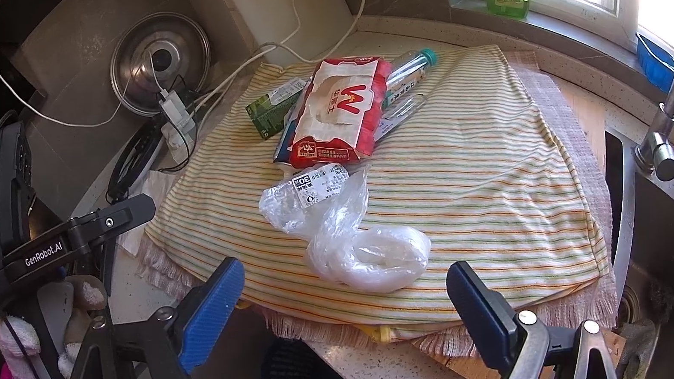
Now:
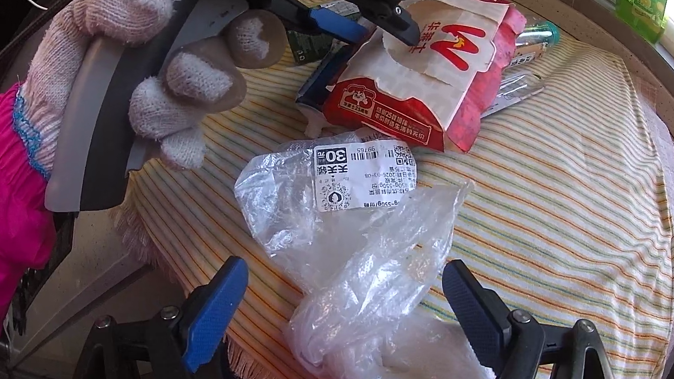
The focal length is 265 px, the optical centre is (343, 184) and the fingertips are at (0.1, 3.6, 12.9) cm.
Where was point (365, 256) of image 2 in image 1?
[330, 210]
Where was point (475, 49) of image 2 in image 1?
[361, 98]
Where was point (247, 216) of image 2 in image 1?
[269, 218]
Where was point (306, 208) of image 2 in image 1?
[297, 208]
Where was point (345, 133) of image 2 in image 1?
[305, 169]
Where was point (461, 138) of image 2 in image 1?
[365, 149]
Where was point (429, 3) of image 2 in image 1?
[331, 79]
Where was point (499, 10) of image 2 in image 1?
[372, 67]
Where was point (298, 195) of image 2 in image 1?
[291, 204]
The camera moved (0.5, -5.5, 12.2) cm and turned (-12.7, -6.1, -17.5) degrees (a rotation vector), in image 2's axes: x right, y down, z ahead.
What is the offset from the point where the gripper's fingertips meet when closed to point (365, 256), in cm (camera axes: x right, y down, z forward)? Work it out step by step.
In image 1: (330, 210)
Lens distortion: small
Corrected for the turn = (330, 210) rotated by (12.7, 6.1, 17.5) degrees = (360, 151)
Parallax in y = 151 - 256 = -105 px
Pixels from centre = 151 - 184 = -33 px
Depth = (focal length * move down - pixels from centre * move ahead) / parallax = (265 * (-5.5) - (-33) * 12.2) / (-105) = (-1457.5 - (-402.6)) / (-105) = -1054.9 / (-105) = 10.0 cm
Right of the camera ≈ 0.9 cm
Down from the camera ≈ 2.9 cm
From the fingertips = (right, down, depth) - fingertips = (0.9, 2.9, 10.0) - (0.1, 3.6, 12.9) = (0.8, -0.7, -2.9) cm
Would closing now pinch that exact spot? maybe
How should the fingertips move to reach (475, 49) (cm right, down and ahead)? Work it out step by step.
In image 1: (361, 98)
Lens distortion: too large to triangulate
Estimated depth ≈ 14.0 cm
Right of the camera ≈ 8.6 cm
Down from the camera ≈ -8.7 cm
From the fingertips = (right, down, depth) - fingertips = (8.6, -8.7, 14.0) - (0.1, 3.6, 12.9) = (8.5, -12.3, 1.1) cm
Would closing now pinch that exact spot? no
